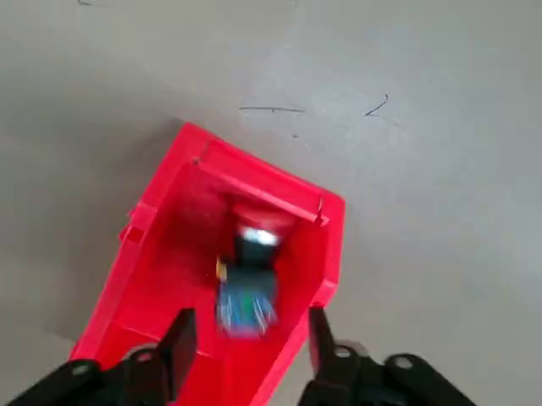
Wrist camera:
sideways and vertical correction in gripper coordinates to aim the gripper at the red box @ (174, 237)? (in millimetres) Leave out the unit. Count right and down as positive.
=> -62, -22
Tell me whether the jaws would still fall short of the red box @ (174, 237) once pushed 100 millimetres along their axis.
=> No.
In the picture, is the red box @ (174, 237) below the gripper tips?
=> No.
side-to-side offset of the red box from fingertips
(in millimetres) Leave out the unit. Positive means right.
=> -62
